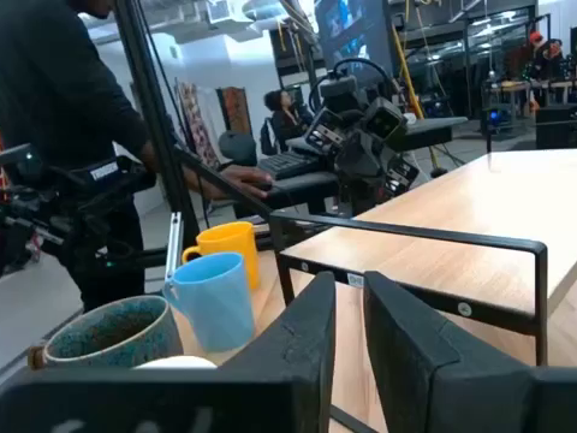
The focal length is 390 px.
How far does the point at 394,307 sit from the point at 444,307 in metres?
0.150

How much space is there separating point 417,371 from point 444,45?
4.913m

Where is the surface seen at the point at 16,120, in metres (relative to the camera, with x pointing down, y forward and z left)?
(-0.199, 0.847, 0.563)

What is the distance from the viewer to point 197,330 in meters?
0.476

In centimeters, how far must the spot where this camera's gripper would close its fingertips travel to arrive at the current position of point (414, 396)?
4.3

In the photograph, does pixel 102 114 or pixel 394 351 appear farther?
pixel 102 114

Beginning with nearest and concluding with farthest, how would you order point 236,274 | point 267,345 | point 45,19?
1. point 267,345
2. point 236,274
3. point 45,19

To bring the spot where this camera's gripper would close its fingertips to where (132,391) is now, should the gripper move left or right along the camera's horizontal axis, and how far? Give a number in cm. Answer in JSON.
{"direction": "left", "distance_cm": 3.2}

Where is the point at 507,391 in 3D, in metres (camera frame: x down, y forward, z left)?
(0.019, 0.040, -0.024)

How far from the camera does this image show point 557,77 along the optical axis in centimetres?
369.8

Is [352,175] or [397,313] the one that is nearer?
[397,313]

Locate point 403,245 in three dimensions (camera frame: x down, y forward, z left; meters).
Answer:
(0.022, 0.284, -0.085)

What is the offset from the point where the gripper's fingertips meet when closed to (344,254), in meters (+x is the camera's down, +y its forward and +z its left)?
(0.010, 0.187, -0.025)

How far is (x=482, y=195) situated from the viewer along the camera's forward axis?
40.1 cm

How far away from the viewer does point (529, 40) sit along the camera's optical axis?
3.891m

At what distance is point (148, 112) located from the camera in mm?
693

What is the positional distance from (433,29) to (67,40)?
431.4cm

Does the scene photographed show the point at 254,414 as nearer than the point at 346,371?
Yes

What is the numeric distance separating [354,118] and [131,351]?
44.5 centimetres

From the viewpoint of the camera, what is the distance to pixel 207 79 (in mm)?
4357

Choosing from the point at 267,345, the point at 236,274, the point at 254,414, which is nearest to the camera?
the point at 254,414

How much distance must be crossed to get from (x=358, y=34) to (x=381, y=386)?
1151mm

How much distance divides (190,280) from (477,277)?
38.9 cm

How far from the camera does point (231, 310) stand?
0.478 metres

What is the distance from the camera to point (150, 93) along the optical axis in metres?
0.685

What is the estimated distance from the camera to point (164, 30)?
4.336 m

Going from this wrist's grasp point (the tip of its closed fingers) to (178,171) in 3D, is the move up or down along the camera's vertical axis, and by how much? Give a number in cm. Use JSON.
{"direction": "up", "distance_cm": 10.2}
